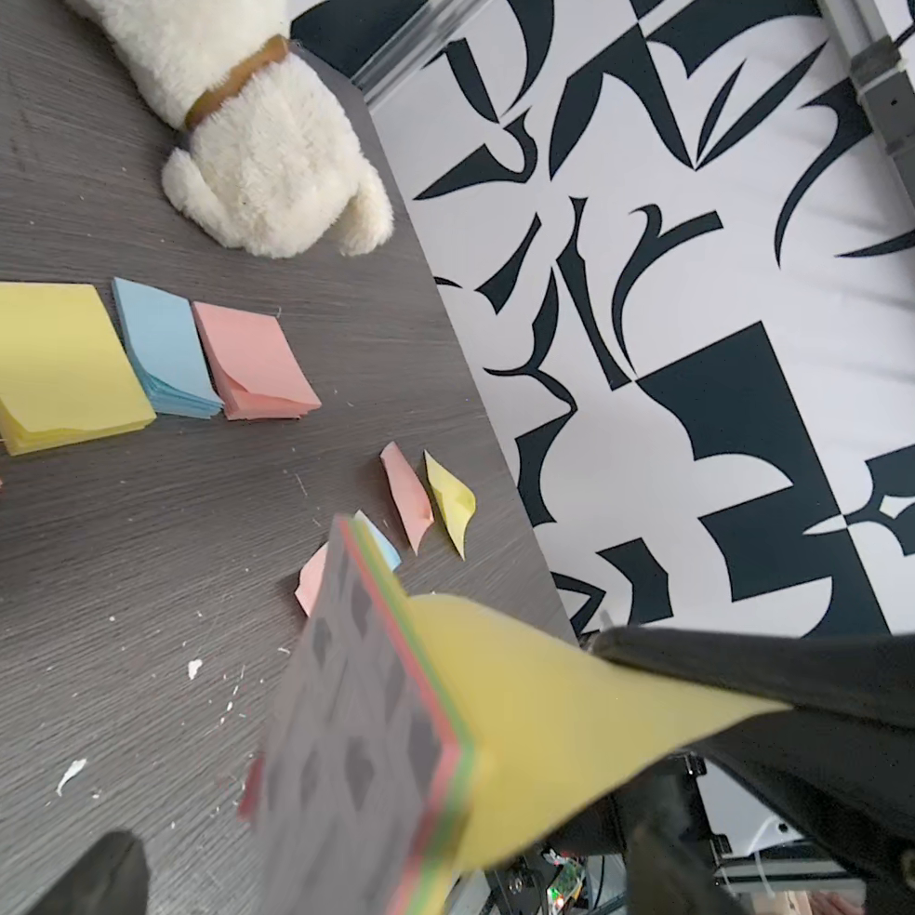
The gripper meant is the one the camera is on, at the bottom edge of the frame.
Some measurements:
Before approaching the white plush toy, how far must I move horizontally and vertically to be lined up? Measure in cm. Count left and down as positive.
[6.3, -8.8]
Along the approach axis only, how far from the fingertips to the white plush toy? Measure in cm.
38.6
